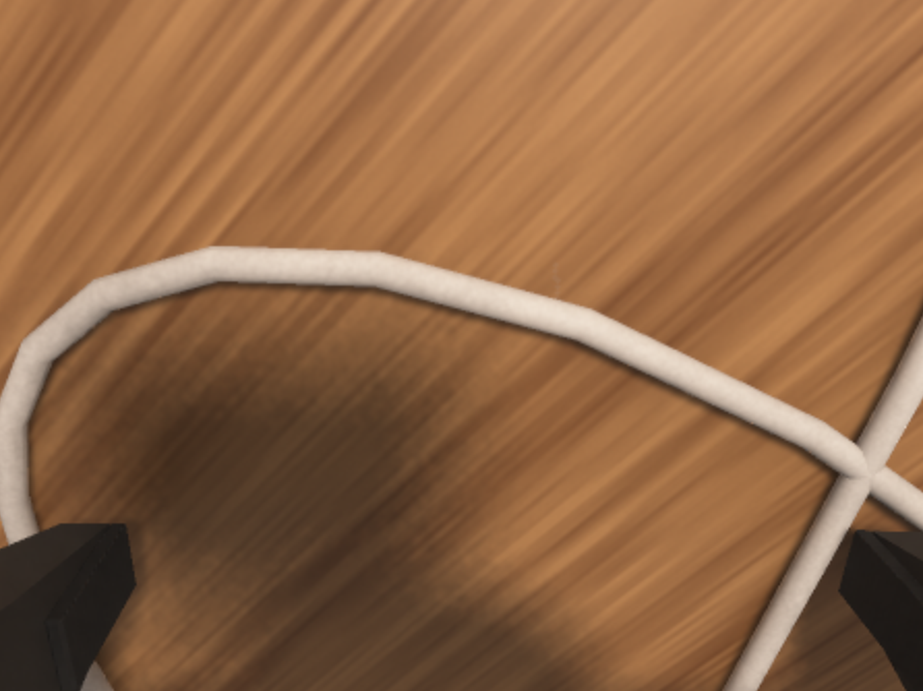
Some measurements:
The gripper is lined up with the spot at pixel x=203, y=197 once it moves 4 cm to the left and 5 cm up.
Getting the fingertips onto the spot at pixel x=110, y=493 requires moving 6 cm to the left, 1 cm up and 1 cm forward.
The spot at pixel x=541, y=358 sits 3 cm from the gripper's fingertips.
